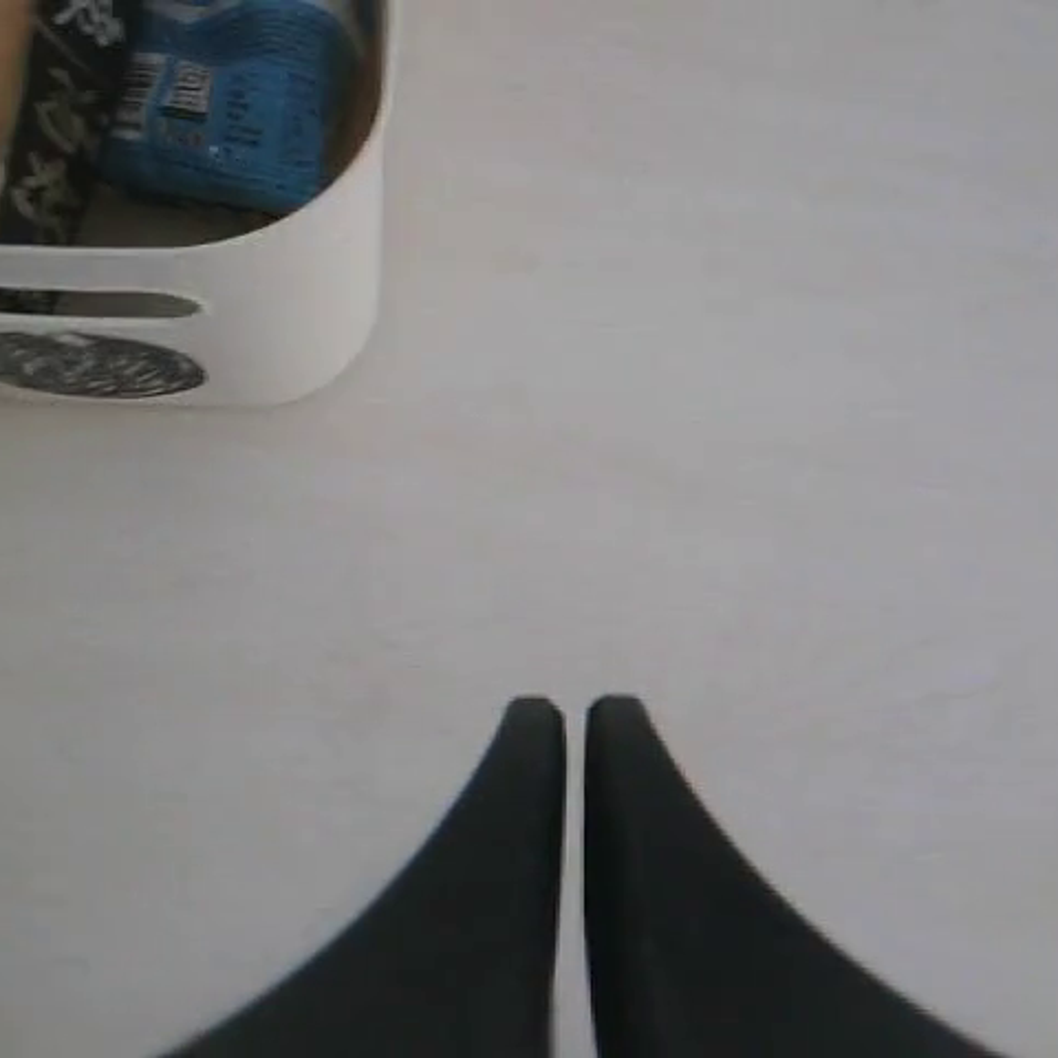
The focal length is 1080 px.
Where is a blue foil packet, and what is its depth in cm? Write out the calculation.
Location: (236, 87)
Opposite edges: (125, 79), (339, 111)
Apparent size = √((339 − 125)² + (111 − 79)²) = 216 px
Real size ≈ 6.7 cm
Distance from the camera = focal length × real size / apparent size = 1080 × 6.7 / 216 = 33.5 cm
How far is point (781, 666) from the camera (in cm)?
39.1
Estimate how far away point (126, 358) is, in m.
0.326
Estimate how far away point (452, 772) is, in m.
0.367
